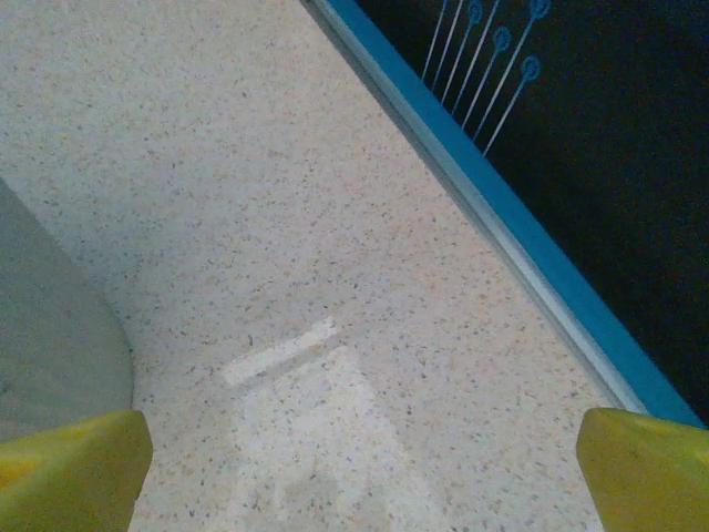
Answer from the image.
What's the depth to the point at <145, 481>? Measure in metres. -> Roughly 0.256 m.
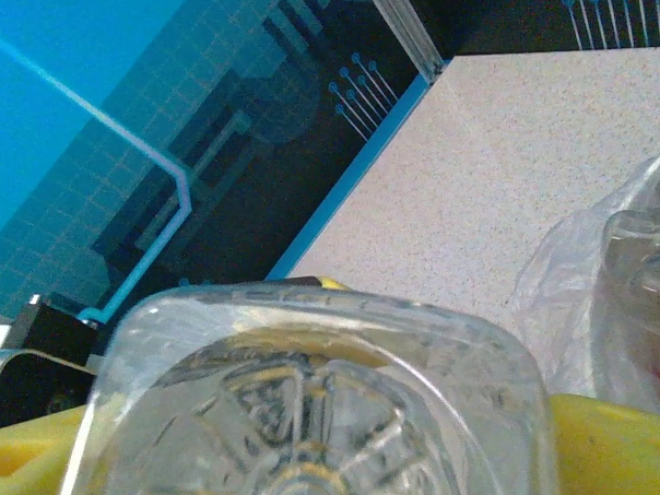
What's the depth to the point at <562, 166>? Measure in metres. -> Roughly 0.560 m.
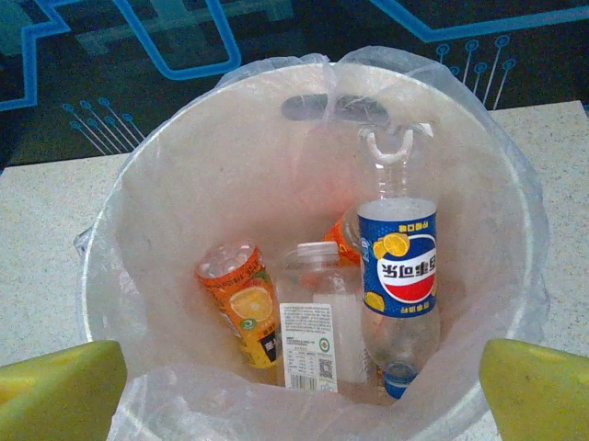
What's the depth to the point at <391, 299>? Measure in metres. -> Roughly 0.268 m.
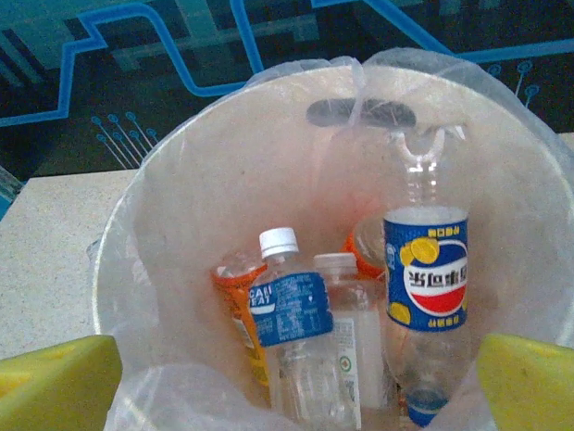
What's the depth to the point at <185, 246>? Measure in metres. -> Roughly 0.302 m.
